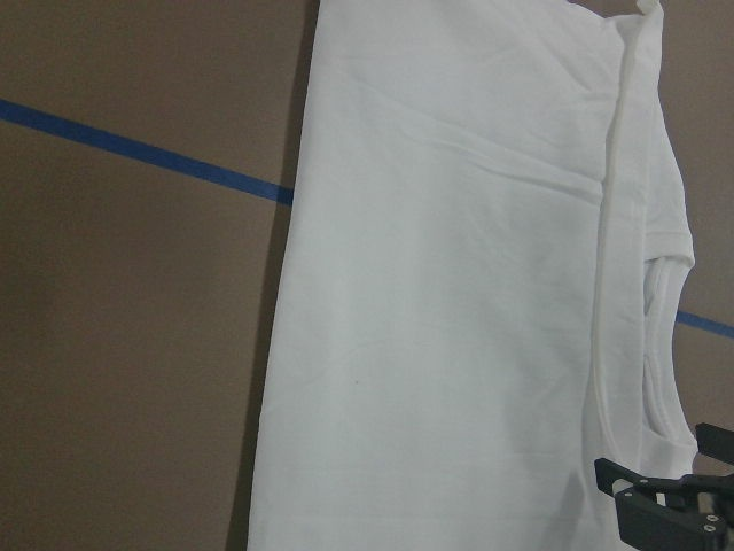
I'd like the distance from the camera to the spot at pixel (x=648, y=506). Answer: Around 0.290 m.
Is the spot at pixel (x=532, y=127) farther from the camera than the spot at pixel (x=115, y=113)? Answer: Yes.
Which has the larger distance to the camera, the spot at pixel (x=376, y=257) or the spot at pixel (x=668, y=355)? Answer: The spot at pixel (x=668, y=355).
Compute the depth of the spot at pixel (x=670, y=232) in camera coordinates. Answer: Around 0.440 m.
